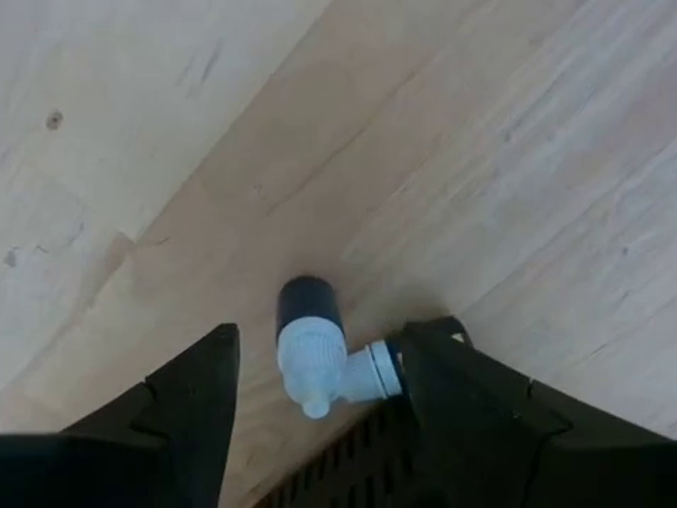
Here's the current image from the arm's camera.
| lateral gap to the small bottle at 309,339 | 2mm to the left |
